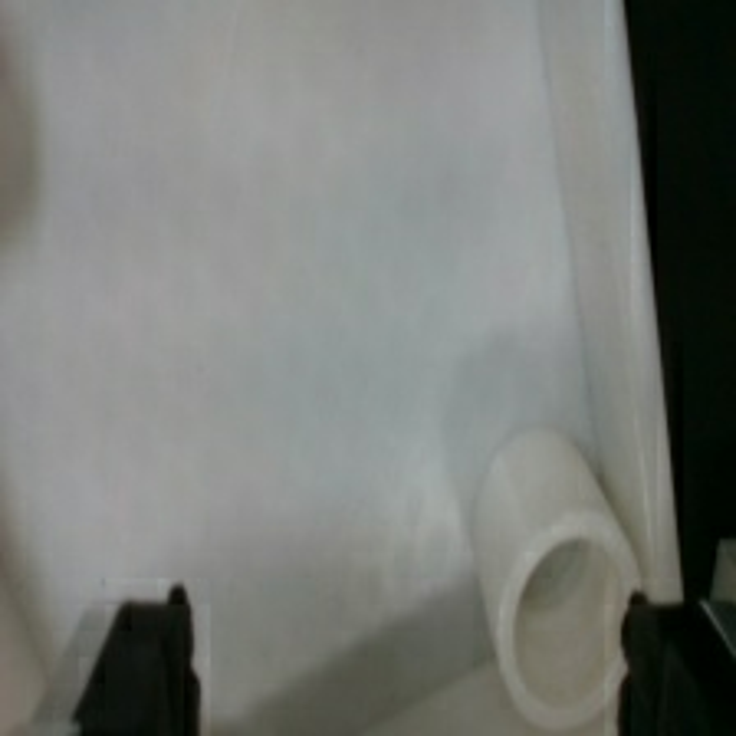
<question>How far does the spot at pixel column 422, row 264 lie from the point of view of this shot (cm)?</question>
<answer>12.9 cm</answer>
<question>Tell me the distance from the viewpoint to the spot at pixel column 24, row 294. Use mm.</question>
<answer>124 mm</answer>
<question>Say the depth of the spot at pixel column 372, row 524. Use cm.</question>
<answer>14.1 cm</answer>
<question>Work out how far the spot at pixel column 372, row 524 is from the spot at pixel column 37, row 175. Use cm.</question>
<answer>9.4 cm</answer>
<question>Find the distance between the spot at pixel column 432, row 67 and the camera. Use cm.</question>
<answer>12.1 cm</answer>
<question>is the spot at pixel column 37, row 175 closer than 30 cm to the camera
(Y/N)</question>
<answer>Y</answer>
